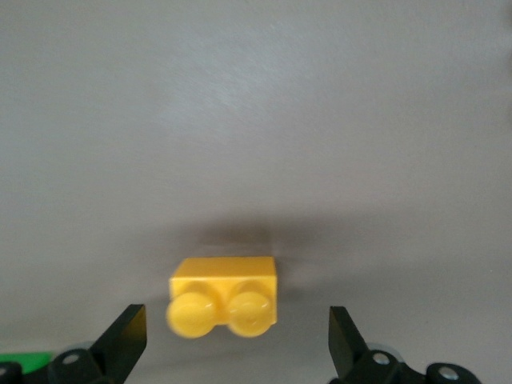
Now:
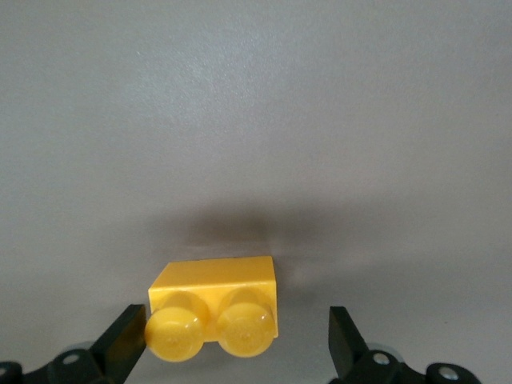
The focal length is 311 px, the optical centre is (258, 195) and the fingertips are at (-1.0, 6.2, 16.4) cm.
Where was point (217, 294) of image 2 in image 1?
[227, 284]
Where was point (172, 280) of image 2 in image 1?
[189, 272]
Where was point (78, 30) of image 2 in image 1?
[130, 60]
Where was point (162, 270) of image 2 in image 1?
[181, 263]
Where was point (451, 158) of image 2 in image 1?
[440, 179]
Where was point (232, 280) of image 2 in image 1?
[239, 274]
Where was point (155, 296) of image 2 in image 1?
[175, 284]
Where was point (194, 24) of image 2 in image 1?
[226, 61]
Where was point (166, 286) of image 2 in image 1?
[184, 276]
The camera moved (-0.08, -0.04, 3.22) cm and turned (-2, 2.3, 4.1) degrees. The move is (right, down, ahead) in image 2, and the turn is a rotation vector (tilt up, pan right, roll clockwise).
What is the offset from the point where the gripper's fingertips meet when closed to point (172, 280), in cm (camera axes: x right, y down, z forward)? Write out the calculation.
Same point in image 1: (189, 272)
Lens distortion: small
With the camera's turn undone = (189, 272) rotated by (2, -2.3, -4.1) degrees = (182, 266)
Disparity in y = 266 - 280 = -14 px
Pixels from centre = 266 - 195 = 71 px
Depth = (focal length * move down - pixels from centre * move ahead) / disparity = (311 * (-0.04) - 71 * 3.22) / (-14) = (-12.44 - 228.62) / (-14) = -241.06 / (-14) = 17.2 cm
Right of the camera = (x - centre x) * depth / focal length = (172 - 258) * 17.2 / 311 = -4.8 cm
Down from the camera = (y - centre y) * depth / focal length = (280 - 195) * 17.2 / 311 = 4.7 cm
From the fingertips = (right, down, depth) - fingertips = (-4.8, 4.7, 17.2) - (-1.0, 6.2, 16.4) = (-3.8, -1.5, 0.8) cm
Would closing now pinch that exact spot? maybe
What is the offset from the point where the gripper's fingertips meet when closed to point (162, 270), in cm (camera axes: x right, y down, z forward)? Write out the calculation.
Same point in image 1: (181, 263)
Lens distortion: small
With the camera's turn undone = (181, 263) rotated by (2, -2.3, -4.1) degrees = (173, 258)
Disparity in y = 258 - 270 = -12 px
Pixels from centre = 258 - 195 = 63 px
Depth = (focal length * move down - pixels from centre * move ahead) / disparity = (311 * (-0.04) - 63 * 3.22) / (-12) = (-12.44 - 202.86) / (-12) = -215.3 / (-12) = 17.9 cm
Right of the camera = (x - centre x) * depth / focal length = (162 - 258) * 17.9 / 311 = -5.5 cm
Down from the camera = (y - centre y) * depth / focal length = (270 - 195) * 17.9 / 311 = 4.3 cm
From the fingertips = (right, down, depth) - fingertips = (-5.5, 4.3, 17.9) - (-1.0, 6.2, 16.4) = (-4.5, -1.9, 1.5) cm
Would closing now pinch that exact spot? no
